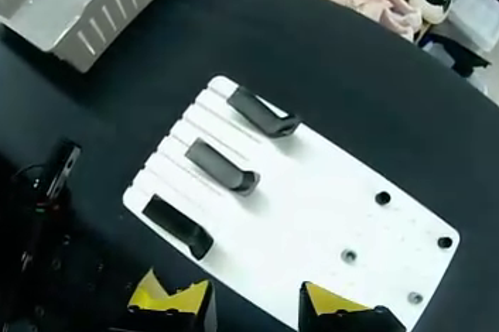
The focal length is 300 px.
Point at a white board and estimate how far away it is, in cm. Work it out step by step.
Location: (313, 223)
Endpoints: (244, 297), (342, 150)
Size in the image = √((342 − 244)² + (297 − 150)²) = 177 px
Actual size ≈ 15.8 cm
Distance from the camera = focal length × actual size / size in the image = 300 × 15.8 / 177 = 26.8 cm
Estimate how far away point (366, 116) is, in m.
0.28
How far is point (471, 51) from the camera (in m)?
0.96
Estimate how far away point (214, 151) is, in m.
0.24
